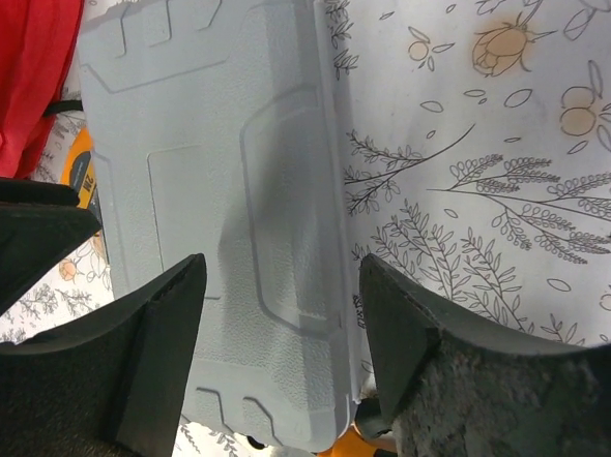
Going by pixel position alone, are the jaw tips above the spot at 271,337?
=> Yes.
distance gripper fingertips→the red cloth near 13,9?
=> About 245 mm.
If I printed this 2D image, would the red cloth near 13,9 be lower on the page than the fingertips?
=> No.
